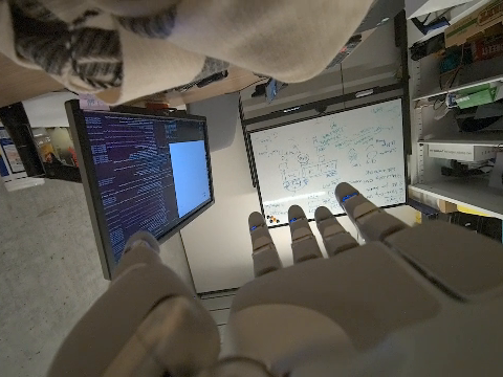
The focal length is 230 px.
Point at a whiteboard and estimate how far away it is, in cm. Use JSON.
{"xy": [320, 152], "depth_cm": 185.3}
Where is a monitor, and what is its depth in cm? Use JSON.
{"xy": [143, 151], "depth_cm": 65.5}
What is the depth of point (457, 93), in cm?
138.7
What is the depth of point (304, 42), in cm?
12.3
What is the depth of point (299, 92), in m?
1.838
